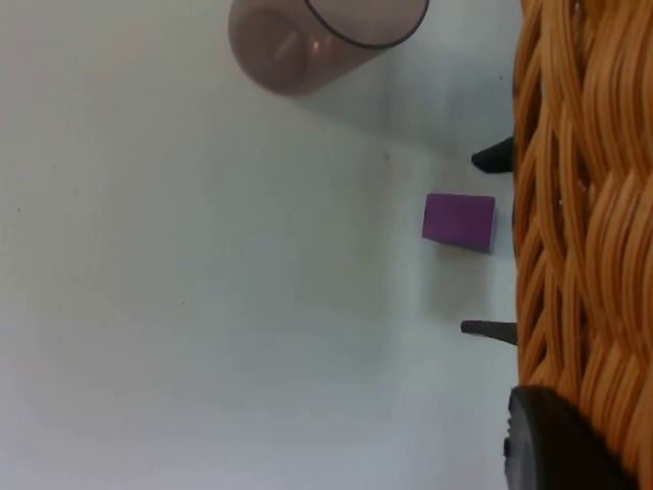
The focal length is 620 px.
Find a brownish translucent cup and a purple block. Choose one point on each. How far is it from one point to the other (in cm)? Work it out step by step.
Brownish translucent cup: pixel (293, 46), depth ~ 30.3 cm
Purple block: pixel (456, 219), depth ~ 40.4 cm
Offset in the image plane ~ 12.6 cm
Depth offset = 40.4 - 30.3 = 10.1 cm
Straight-line distance = sqrt(offset in the image plane**2 + depth offset**2) = sqrt(12.6**2 + 10.1**2) = 16.1 cm
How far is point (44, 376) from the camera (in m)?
0.298
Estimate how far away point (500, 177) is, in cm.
43.8
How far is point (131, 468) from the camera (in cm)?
31.3
